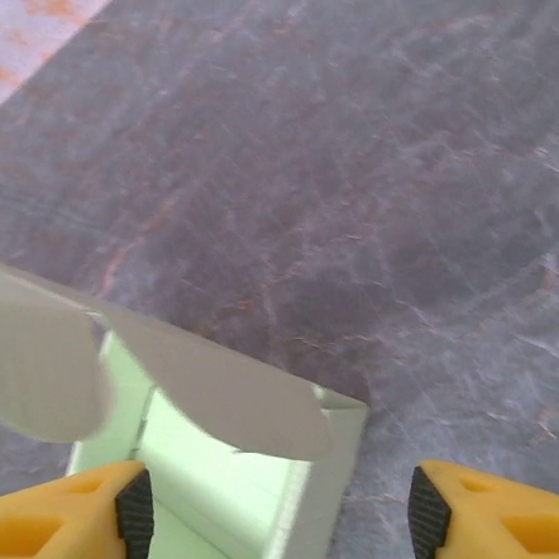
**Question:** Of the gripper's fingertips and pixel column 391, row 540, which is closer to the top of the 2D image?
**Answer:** the gripper's fingertips

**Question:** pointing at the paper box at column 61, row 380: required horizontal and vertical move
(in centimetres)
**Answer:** left: 4.4, up: 1.5

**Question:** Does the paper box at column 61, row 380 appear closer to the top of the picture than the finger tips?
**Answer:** yes

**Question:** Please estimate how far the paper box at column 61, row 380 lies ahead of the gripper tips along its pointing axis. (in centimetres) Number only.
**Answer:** 1.2

